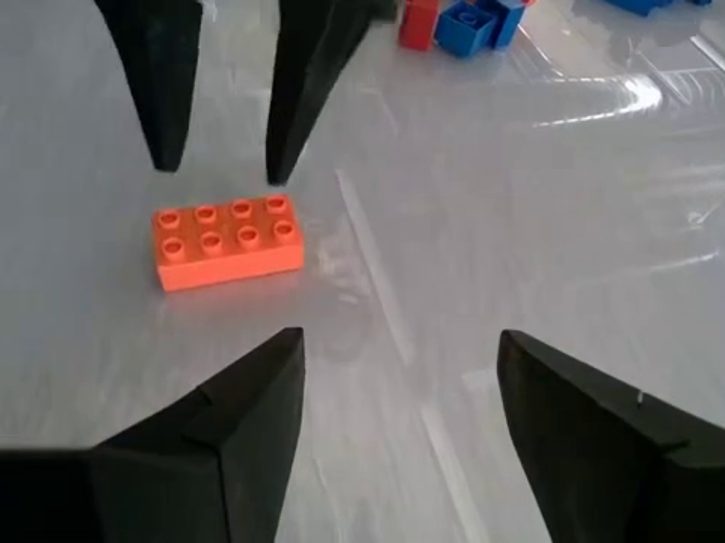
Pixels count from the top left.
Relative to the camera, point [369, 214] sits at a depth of 26.9 cm.
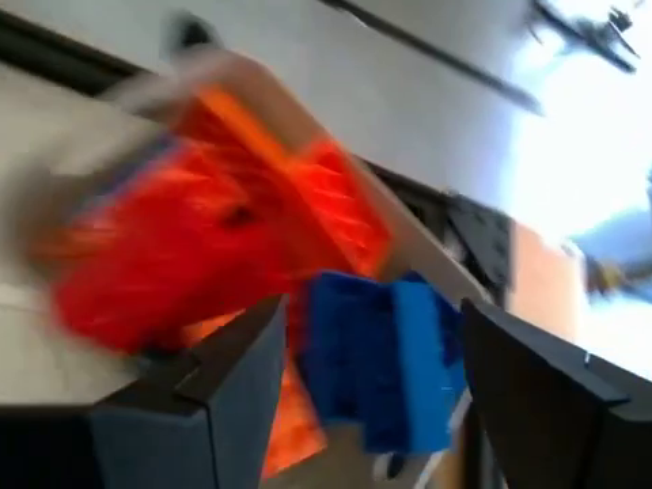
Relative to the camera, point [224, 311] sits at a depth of 18.6 cm.
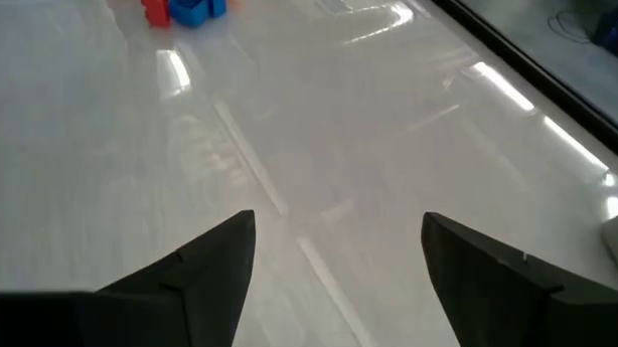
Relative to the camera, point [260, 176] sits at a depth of 28.8 cm.
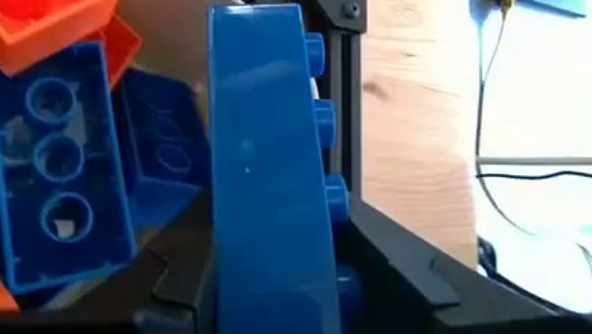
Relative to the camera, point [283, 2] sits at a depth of 23.4 cm.
